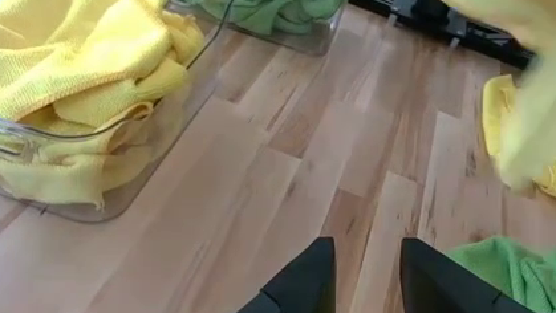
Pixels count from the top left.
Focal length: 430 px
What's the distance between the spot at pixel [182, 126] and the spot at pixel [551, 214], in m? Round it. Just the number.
0.42
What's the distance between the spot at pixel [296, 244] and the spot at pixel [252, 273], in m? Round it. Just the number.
0.05
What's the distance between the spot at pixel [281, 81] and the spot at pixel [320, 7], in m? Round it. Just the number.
0.12
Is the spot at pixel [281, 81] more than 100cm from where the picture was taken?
No.
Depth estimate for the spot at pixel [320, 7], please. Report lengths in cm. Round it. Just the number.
57
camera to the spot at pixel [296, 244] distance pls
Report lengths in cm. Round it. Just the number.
37
